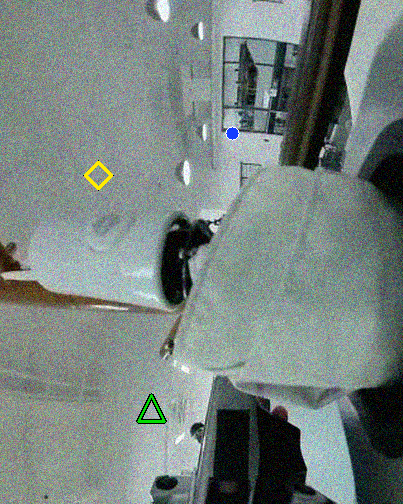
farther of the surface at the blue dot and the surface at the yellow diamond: The surface at the blue dot
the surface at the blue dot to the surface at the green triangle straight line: 7.8 m
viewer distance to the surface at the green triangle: 2.9 m
